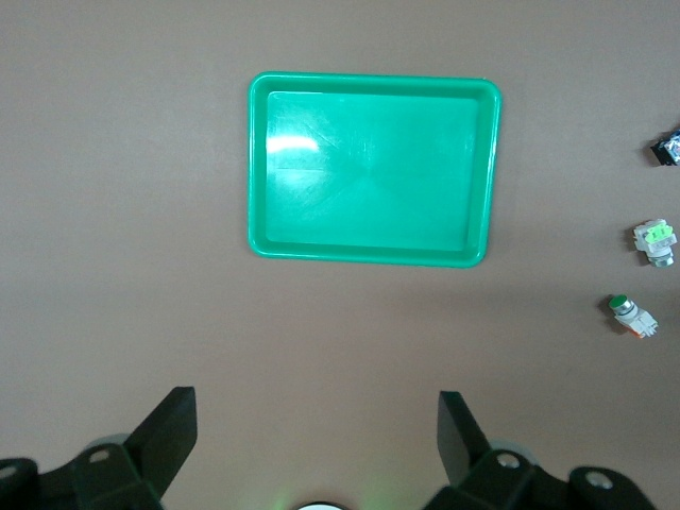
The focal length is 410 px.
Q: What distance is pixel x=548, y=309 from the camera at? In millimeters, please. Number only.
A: 616
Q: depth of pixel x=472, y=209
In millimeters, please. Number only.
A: 586
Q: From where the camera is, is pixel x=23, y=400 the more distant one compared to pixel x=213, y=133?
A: yes
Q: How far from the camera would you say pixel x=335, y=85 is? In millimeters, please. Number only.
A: 556
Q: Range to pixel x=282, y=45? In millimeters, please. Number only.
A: 562
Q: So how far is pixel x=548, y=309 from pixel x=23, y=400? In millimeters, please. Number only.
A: 861
